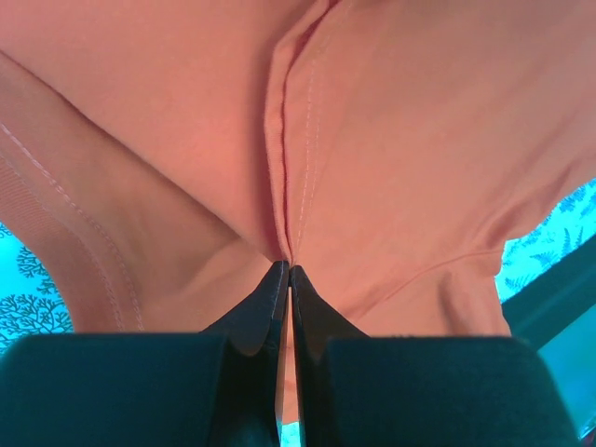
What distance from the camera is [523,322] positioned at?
355 mm

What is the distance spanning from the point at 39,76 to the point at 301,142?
0.097 meters

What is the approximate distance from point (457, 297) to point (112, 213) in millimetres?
231

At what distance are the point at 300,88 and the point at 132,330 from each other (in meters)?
0.131

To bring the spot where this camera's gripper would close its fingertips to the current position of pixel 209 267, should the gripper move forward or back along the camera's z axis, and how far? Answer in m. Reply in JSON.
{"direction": "forward", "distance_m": 0.027}

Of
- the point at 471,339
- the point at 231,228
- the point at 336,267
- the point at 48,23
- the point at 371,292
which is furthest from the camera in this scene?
the point at 371,292

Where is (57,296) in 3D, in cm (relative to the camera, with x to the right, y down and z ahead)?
(-9.7, 2.9, 15.1)

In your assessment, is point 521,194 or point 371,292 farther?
point 521,194

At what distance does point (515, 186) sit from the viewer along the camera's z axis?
0.257 metres

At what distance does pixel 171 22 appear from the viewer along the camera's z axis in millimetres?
128

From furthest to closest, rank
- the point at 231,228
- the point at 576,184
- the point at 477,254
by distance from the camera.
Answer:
the point at 576,184 → the point at 477,254 → the point at 231,228

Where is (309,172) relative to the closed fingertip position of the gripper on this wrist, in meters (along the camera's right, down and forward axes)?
(0.010, -0.043, 0.017)

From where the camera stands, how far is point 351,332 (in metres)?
0.080

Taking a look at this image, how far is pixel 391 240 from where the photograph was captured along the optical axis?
225mm

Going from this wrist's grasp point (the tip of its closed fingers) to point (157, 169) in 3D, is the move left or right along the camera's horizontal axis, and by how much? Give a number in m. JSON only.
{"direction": "left", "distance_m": 0.051}

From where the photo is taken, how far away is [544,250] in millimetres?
315

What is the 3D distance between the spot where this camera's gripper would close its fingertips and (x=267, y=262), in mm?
39

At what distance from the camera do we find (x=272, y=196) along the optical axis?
0.507ft

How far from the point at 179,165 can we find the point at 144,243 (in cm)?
3.7

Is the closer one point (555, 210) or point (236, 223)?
point (236, 223)

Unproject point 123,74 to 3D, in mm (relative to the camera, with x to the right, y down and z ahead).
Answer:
(-59, -54, 128)

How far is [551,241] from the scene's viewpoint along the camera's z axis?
1.031 ft

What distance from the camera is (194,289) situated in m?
0.178

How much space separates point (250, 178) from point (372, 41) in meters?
0.083

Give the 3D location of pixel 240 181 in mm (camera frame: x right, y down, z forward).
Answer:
(-22, -20, 159)

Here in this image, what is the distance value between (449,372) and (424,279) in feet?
0.784
